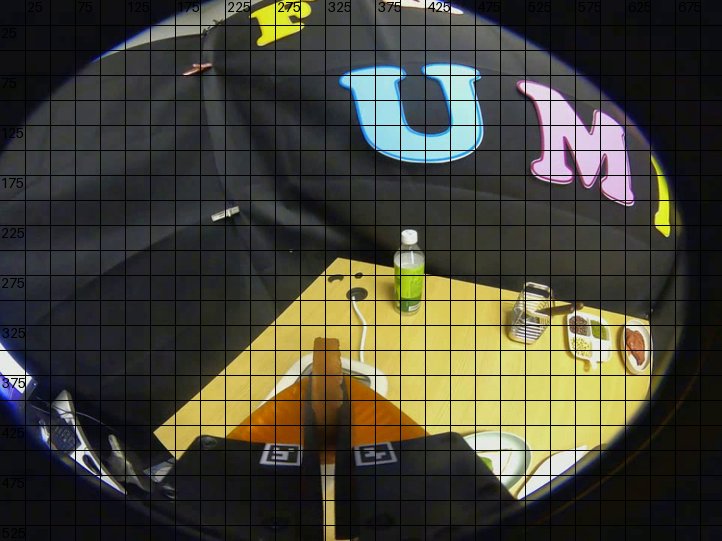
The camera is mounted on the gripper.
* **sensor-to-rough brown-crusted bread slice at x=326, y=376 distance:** 117 millimeters
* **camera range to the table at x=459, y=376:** 391 millimeters
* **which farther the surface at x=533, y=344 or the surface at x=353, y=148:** the surface at x=353, y=148
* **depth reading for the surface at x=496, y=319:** 505 millimeters
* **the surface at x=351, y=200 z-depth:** 689 millimeters
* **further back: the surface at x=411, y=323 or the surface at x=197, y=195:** the surface at x=197, y=195
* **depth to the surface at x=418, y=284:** 507 millimeters
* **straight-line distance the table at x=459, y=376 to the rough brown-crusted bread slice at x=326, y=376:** 376 millimeters
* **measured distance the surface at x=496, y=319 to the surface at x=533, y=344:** 119 millimeters
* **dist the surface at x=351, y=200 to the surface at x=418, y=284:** 351 millimeters
